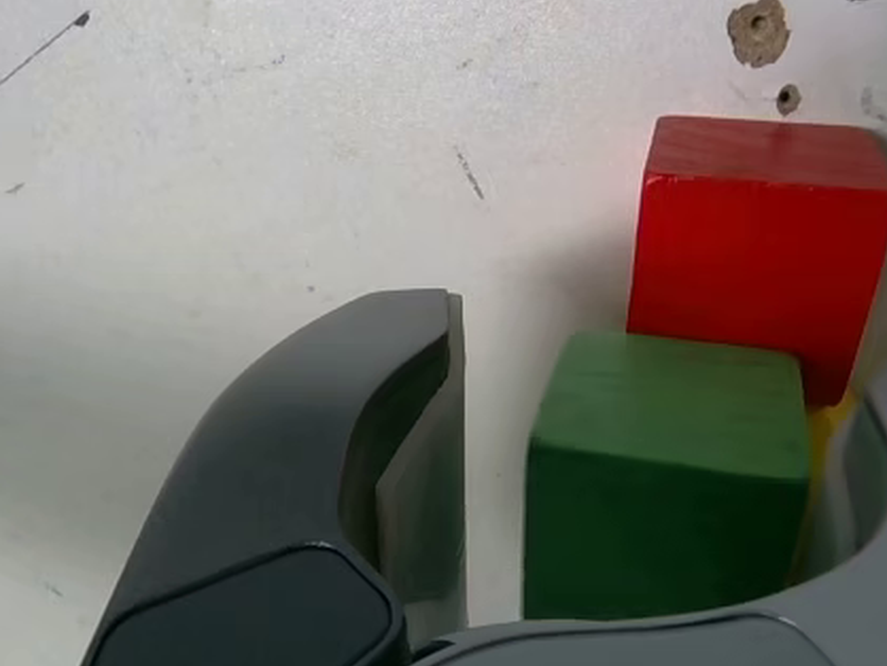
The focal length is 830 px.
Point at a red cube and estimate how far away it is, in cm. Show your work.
Location: (767, 221)
Edge pixels: (639, 214), (877, 278)
Apparent size = sqrt((877 - 639)^2 + (278 - 214)^2) = 246 px
Real size ≈ 3.8 cm
Distance = focal length * real size / apparent size = 830 * 3.8 / 246 = 12.8 cm
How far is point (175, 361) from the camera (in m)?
0.234
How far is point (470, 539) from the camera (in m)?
0.238
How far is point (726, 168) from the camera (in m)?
0.132
